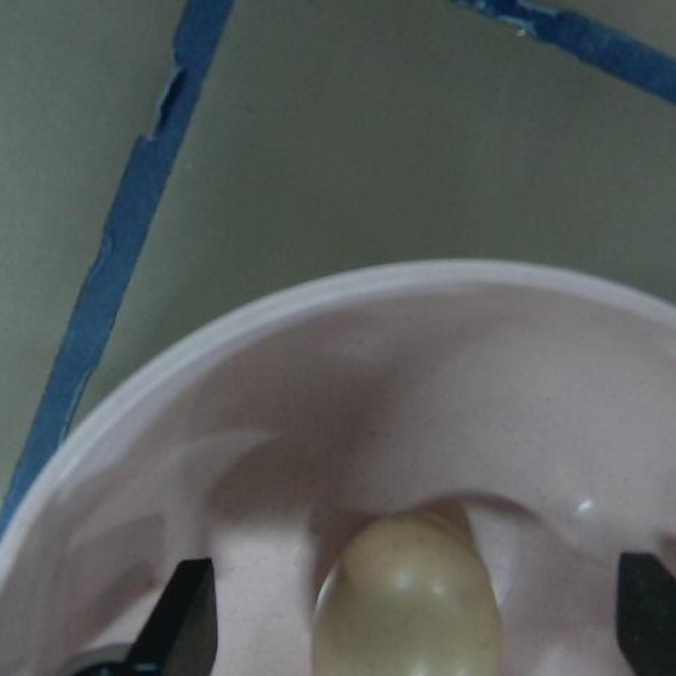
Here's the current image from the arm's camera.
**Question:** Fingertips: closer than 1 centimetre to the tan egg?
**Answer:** Nope

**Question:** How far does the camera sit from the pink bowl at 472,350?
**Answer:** 15.9 centimetres

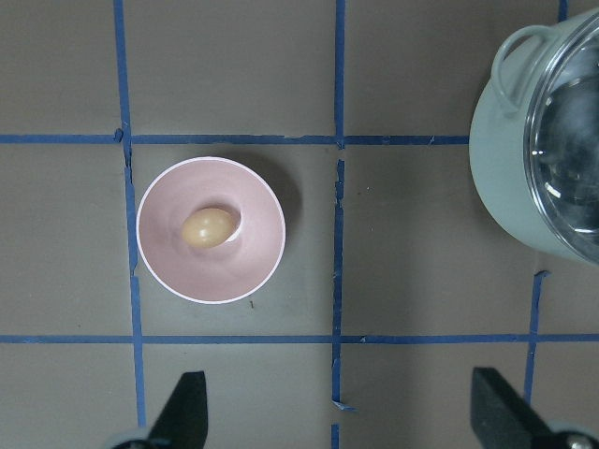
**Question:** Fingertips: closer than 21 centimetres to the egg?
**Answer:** Nope

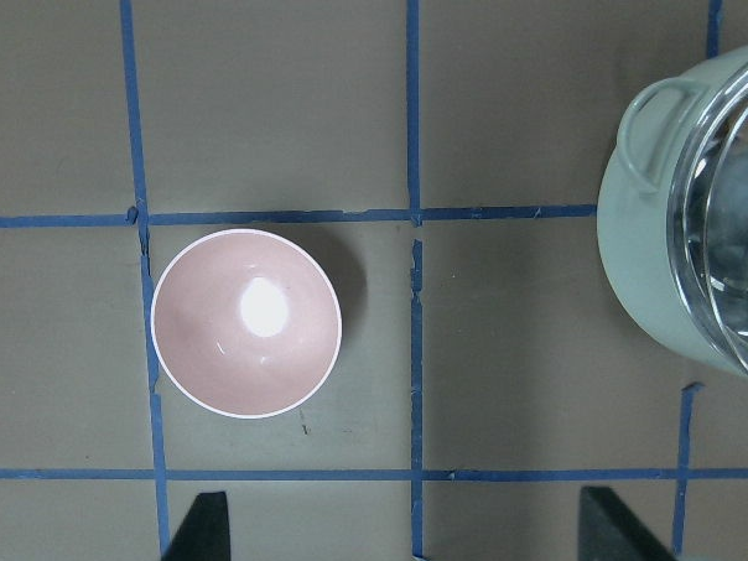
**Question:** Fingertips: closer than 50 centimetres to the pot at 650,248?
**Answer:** Yep

